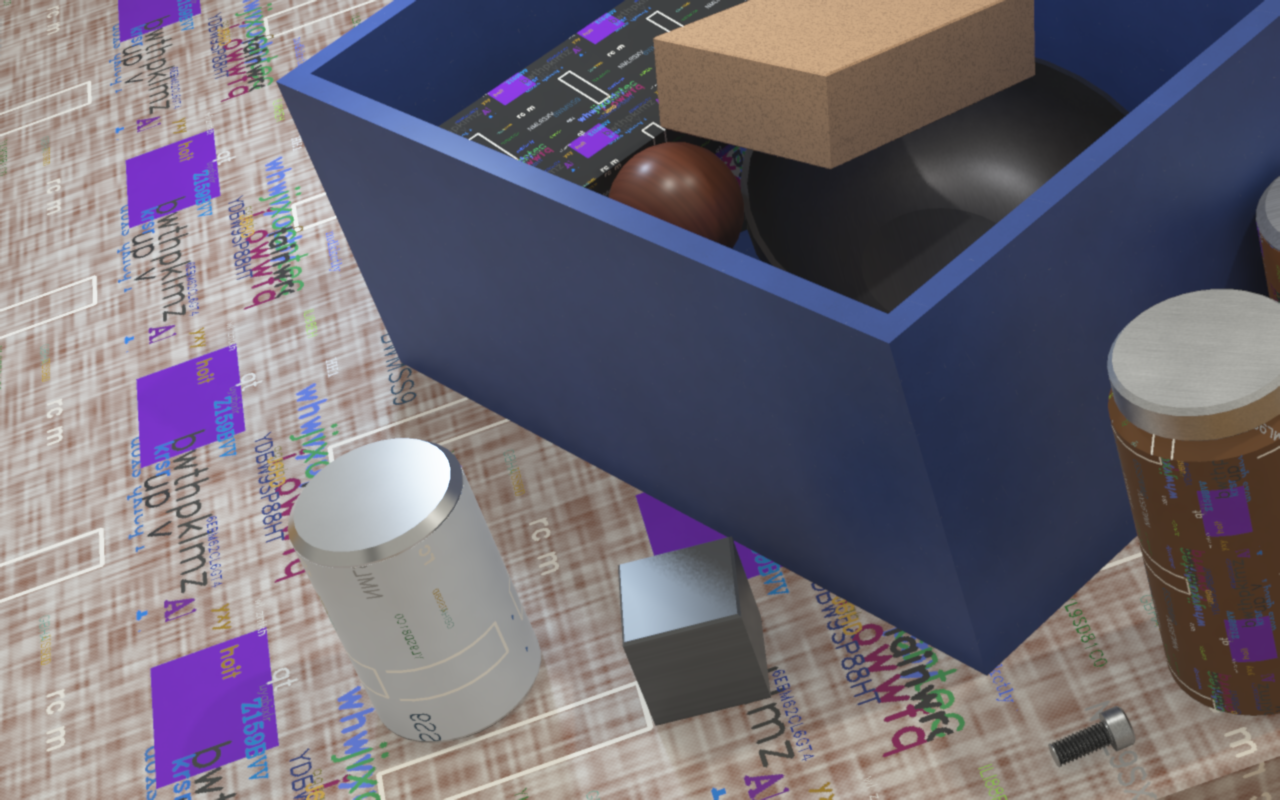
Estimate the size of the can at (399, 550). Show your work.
Real size ≈ 12.6 cm
Endpoints: (350, 452), (487, 727)
Apparent size = √((487 - 350)² + (727 - 452)²) = 307 px
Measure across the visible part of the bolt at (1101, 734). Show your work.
Real size ≈ 3.0 cm
Endpoints: (1052, 755), (1129, 723)
Apparent size = √((1129 - 1052)² + (755 - 723)²) = 83 px
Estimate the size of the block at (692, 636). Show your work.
Real size ≈ 6.6 cm
Endpoints: (672, 552), (711, 711)
Apparent size = √((711 - 672)² + (711 - 552)²) = 164 px
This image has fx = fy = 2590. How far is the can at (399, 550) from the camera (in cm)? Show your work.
Depth = focal length · real size / apparent size = 2590 · 12.6 / 307 = 106.3 cm
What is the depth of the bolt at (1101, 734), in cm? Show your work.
Depth = focal length · real size / apparent size = 2590 · 3.0 / 83 = 93.6 cm
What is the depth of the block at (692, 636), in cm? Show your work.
Depth = focal length · real size / apparent size = 2590 · 6.6 / 164 = 104.2 cm
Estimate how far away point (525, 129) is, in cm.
118.6
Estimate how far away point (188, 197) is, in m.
1.480
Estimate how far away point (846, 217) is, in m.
1.205
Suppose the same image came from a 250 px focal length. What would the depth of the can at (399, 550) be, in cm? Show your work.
Depth = focal length · real size / apparent size = 250 · 12.6 / 307 = 10.3 cm
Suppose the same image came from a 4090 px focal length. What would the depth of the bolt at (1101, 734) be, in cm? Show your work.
Depth = focal length · real size / apparent size = 4090 · 3.0 / 83 = 147.8 cm
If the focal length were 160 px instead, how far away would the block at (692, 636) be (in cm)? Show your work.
Depth = focal length · real size / apparent size = 160 · 6.6 / 164 = 6.4 cm
